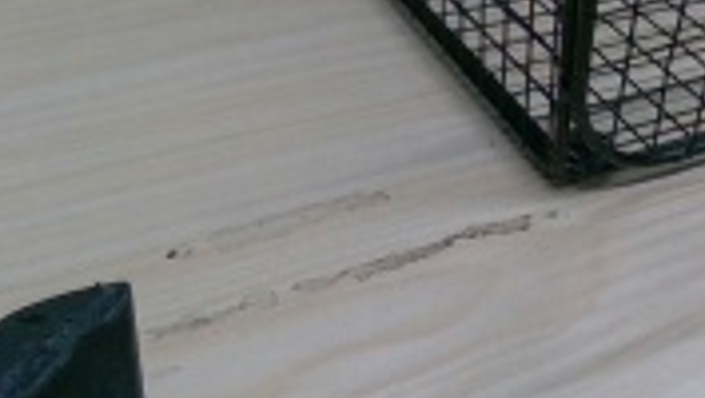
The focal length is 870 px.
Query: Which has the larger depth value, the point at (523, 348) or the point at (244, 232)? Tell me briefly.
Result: The point at (244, 232) sits farther back.
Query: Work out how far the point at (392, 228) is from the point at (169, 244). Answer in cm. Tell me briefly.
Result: Estimated: 5.6 centimeters.
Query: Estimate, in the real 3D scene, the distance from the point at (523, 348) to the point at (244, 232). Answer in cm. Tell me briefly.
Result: That's roughly 7.9 centimeters.
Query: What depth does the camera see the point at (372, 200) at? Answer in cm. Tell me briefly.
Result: About 23.1 centimeters from the camera.
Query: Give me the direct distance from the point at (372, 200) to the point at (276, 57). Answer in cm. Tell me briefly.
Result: Best guess: 8.1 centimeters.
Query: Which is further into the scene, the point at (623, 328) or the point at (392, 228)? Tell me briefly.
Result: The point at (392, 228) lies farther out.
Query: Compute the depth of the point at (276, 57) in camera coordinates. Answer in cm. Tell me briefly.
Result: Roughly 29.1 centimeters from the viewpoint.
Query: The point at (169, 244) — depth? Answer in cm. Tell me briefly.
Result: Roughly 22.4 centimeters from the viewpoint.
